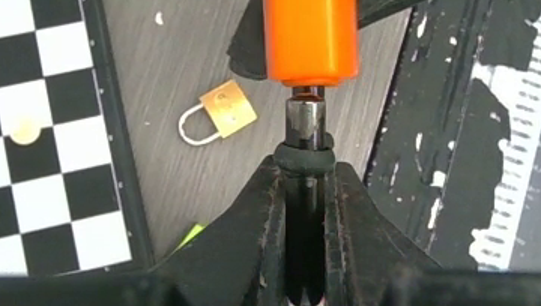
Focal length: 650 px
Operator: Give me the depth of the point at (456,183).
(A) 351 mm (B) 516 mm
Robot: (B)
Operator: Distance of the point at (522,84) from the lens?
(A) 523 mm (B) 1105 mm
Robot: (A)
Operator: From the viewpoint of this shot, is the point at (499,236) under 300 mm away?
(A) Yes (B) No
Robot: (B)
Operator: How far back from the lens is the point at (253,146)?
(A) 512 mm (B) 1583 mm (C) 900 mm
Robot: (A)
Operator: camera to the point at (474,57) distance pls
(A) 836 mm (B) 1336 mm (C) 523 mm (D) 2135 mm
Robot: (C)
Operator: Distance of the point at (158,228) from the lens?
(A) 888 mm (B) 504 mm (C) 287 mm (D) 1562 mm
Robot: (B)
